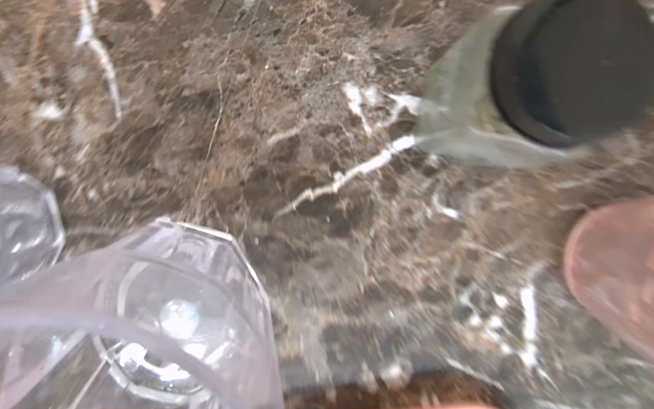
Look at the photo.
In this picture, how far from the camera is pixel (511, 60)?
Looks like 13.2 cm.

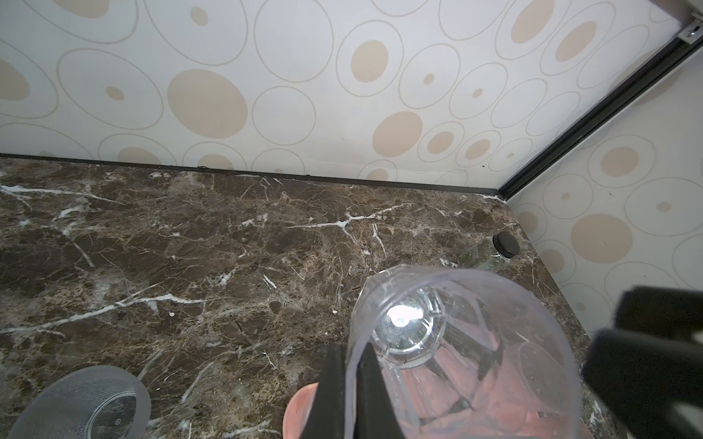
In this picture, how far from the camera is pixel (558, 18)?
Looks like 37.7 cm.

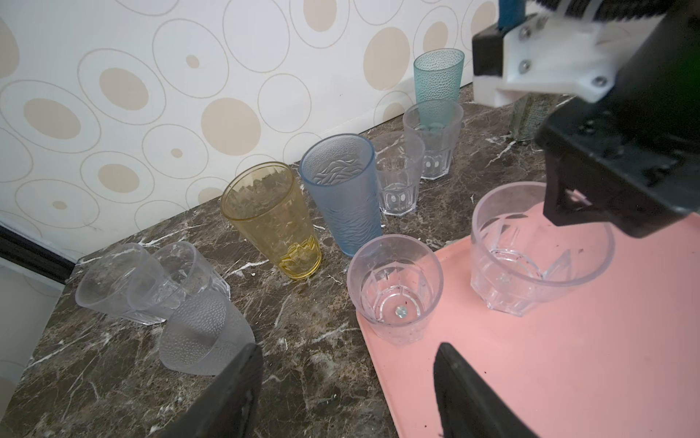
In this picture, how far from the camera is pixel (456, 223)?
Looks like 34.4 cm.

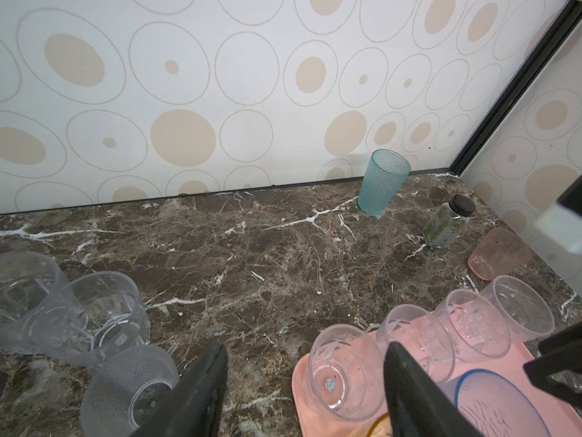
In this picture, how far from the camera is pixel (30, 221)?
Looks like 41.4 cm.

